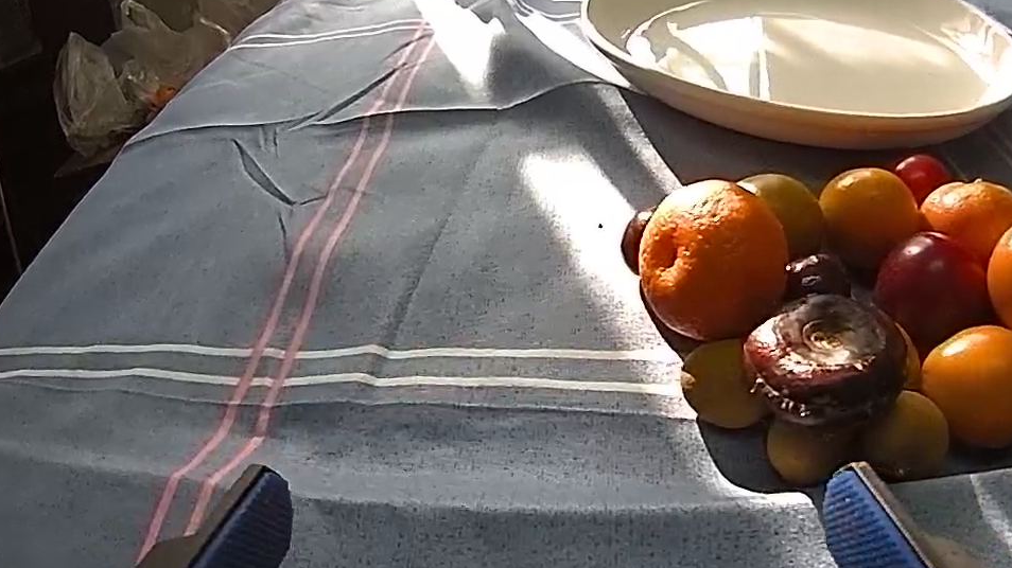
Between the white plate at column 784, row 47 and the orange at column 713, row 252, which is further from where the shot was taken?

the white plate

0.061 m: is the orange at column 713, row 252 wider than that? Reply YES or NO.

NO

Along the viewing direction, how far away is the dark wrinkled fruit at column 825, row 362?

14.0 cm

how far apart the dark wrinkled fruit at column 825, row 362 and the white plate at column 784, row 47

27.0 cm

